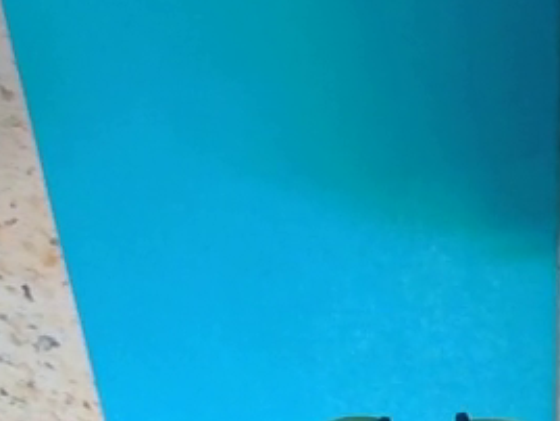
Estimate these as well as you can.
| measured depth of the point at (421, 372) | 13 cm. |
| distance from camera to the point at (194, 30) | 13 cm. |
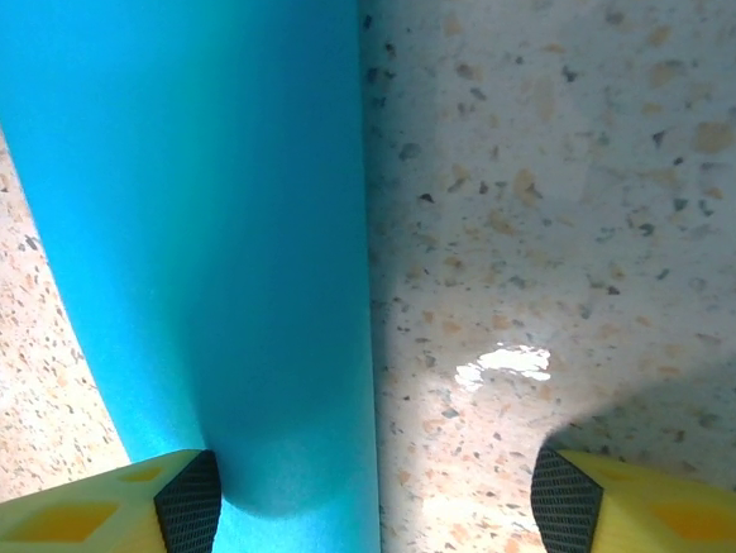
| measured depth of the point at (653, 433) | 8 cm. |
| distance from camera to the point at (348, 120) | 8 cm. |
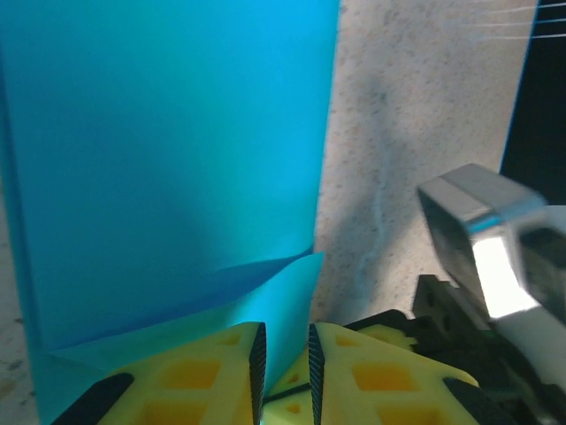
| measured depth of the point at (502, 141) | 44 cm. |
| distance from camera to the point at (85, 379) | 8 cm. |
